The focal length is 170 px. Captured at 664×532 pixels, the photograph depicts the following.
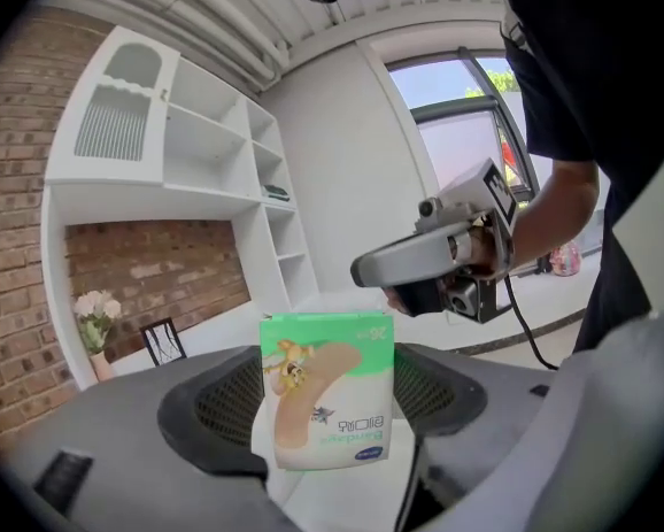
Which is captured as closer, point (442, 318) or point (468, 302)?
point (468, 302)

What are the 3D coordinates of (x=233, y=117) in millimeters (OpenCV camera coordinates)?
(-535, -806, 679)

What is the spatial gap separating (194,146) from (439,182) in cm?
165.3

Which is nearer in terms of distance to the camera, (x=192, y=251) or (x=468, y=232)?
(x=468, y=232)

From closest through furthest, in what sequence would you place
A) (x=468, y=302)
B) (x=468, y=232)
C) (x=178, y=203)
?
(x=468, y=232) < (x=468, y=302) < (x=178, y=203)

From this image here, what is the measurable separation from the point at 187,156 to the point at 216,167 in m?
0.174

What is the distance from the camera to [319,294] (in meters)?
1.028

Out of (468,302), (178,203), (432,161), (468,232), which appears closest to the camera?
(468,232)

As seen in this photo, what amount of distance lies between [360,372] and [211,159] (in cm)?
109.4

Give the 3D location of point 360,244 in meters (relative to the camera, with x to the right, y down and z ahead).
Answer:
(0.192, -0.148, 1.164)

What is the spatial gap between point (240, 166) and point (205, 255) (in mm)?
477

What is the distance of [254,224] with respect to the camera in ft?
2.496

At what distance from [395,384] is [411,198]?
117.1cm

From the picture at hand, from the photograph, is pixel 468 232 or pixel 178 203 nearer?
pixel 468 232

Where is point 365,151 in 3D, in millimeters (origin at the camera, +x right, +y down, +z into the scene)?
(240, -798, 1054)

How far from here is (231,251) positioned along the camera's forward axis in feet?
2.914

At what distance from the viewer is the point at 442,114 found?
1.039 meters

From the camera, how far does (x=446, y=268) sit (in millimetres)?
119

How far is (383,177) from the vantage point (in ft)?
3.459

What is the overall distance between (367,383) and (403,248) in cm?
9.3

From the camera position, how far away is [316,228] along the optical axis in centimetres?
124.5

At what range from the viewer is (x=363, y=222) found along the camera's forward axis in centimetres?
113.8

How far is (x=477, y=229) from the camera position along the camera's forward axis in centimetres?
12.7
